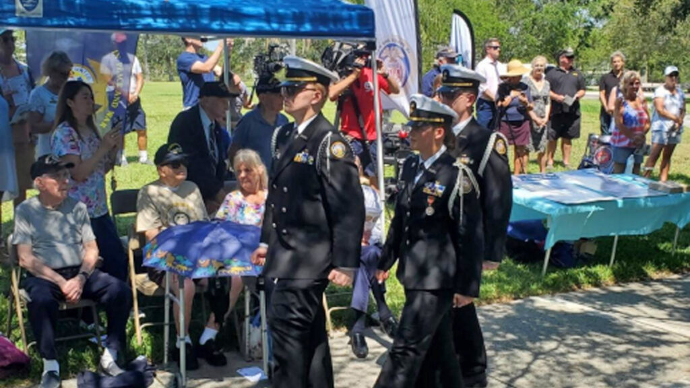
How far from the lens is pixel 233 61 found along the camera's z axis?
45.5 metres

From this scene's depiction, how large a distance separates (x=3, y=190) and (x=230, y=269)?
3.07 metres

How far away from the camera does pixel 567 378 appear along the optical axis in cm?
582

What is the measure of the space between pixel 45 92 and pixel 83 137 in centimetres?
172

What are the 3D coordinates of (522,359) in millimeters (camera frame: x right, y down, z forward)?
(1245, 1160, 6195)

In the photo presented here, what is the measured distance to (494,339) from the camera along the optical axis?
21.7ft

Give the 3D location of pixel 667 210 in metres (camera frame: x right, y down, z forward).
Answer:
(3.17, 0.16, 8.68)

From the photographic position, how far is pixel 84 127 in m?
6.54

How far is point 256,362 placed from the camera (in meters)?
5.95

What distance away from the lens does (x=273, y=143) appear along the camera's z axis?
500 cm

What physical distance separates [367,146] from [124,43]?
8.36 feet

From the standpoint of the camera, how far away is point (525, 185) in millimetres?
8789

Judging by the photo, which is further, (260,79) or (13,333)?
(260,79)

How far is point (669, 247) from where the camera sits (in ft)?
30.6

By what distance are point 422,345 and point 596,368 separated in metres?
1.98

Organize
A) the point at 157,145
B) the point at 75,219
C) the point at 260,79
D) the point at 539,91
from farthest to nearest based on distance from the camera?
the point at 157,145, the point at 539,91, the point at 260,79, the point at 75,219

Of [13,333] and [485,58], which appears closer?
[13,333]

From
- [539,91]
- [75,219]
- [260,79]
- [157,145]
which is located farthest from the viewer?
[157,145]

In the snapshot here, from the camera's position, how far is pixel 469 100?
5406mm

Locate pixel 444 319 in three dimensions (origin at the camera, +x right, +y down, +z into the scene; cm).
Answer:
(53, 67, 473)

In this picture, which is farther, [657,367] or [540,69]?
[540,69]

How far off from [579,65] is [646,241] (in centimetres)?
4719

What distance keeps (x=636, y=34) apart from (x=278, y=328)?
5034cm
